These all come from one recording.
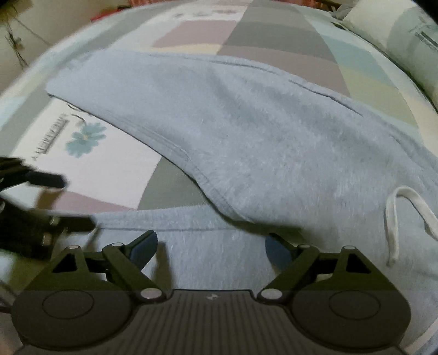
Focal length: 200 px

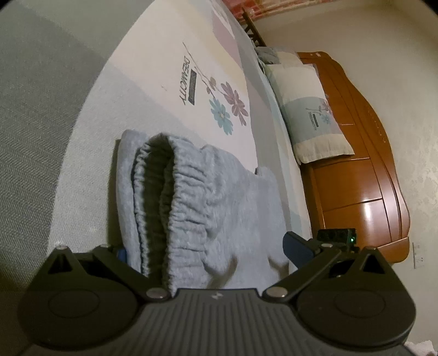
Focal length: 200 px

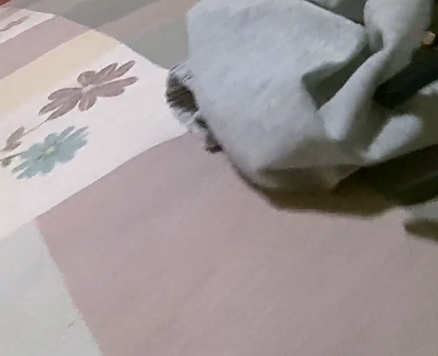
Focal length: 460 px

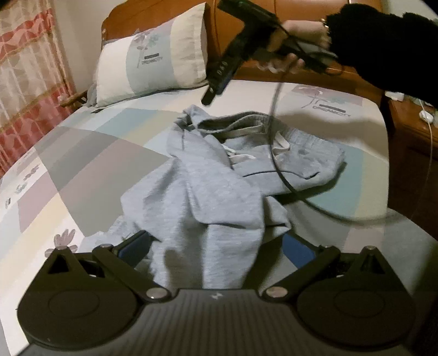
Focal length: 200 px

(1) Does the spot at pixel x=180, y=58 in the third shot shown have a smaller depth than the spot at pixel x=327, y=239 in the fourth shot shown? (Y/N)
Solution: N
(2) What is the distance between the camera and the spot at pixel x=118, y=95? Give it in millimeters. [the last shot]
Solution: 820
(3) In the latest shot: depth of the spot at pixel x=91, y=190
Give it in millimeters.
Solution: 396
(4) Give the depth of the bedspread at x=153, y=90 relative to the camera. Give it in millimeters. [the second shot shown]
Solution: 178
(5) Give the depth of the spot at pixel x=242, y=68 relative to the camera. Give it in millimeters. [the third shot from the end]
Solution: 539
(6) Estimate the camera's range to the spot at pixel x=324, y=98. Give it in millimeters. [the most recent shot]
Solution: 507
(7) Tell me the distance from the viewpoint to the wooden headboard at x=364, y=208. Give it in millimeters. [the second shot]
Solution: 885
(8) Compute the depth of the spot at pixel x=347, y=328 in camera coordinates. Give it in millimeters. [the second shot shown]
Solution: 36
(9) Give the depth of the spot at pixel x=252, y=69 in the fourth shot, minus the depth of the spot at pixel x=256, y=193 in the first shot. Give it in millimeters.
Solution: 500
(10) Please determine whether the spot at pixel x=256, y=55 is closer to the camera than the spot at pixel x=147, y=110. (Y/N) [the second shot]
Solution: N
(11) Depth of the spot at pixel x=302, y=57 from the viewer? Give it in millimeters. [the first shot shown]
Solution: 350
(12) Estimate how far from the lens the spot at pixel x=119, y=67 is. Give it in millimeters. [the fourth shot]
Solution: 746
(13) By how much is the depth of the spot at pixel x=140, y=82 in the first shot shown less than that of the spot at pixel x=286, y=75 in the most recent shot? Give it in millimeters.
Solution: 317
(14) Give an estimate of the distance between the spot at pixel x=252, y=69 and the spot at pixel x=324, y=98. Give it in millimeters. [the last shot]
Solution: 310
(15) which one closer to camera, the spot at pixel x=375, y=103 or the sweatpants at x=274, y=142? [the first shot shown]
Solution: sweatpants at x=274, y=142
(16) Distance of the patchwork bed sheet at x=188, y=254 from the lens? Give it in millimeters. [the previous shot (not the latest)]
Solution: 239
